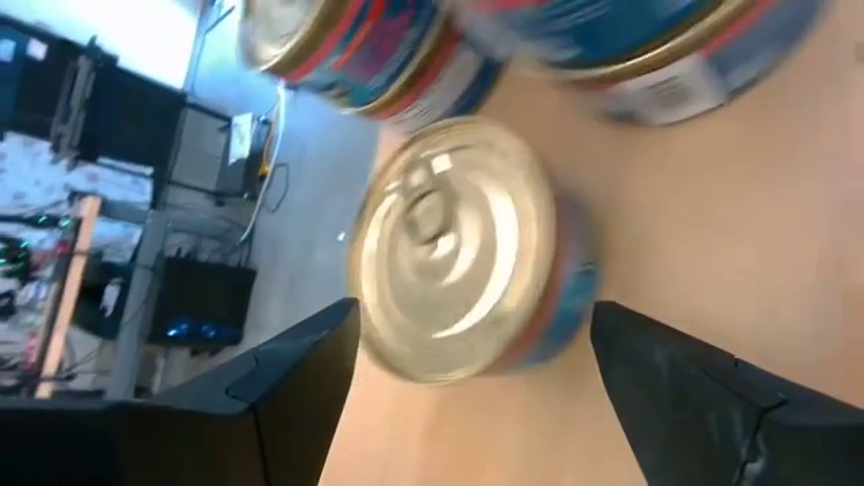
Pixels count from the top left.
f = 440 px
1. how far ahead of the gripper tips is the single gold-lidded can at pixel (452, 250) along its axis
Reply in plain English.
The remaining forward travel before the fingers are even with the single gold-lidded can at pixel (452, 250) is 0.02 m.
